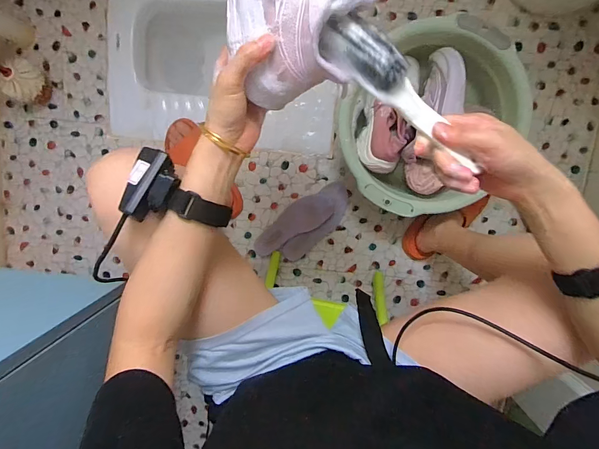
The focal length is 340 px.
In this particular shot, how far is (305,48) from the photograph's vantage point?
0.982 ft

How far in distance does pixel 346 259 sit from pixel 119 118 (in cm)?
61.6

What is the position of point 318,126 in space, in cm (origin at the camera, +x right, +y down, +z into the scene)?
(4.1, -21.8, 76.4)

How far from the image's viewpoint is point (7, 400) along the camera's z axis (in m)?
0.361

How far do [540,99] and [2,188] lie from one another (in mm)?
1212

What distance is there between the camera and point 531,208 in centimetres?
33.2

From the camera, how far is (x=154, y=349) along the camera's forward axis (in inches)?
12.69

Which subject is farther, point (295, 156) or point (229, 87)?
point (295, 156)

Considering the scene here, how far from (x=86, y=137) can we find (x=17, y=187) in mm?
211

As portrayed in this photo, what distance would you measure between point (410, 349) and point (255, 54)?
0.425 meters

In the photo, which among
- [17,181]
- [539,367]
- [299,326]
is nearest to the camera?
[539,367]

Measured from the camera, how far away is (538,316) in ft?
1.279

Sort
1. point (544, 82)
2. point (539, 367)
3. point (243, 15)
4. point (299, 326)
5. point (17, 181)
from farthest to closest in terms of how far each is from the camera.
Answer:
point (17, 181)
point (544, 82)
point (299, 326)
point (539, 367)
point (243, 15)

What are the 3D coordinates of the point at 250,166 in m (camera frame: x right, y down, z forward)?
(-0.113, -0.131, 0.778)

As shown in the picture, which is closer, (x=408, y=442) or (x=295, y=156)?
(x=408, y=442)

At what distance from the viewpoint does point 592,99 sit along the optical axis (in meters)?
0.724

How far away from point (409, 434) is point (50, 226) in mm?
871

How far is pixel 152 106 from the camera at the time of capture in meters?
0.766

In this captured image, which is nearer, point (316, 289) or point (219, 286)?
point (219, 286)

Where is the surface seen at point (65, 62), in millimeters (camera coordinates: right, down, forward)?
(-519, -359, 747)

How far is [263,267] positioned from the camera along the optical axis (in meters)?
0.823

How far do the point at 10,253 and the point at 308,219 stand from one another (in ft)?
2.378

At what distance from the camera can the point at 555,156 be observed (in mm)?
741
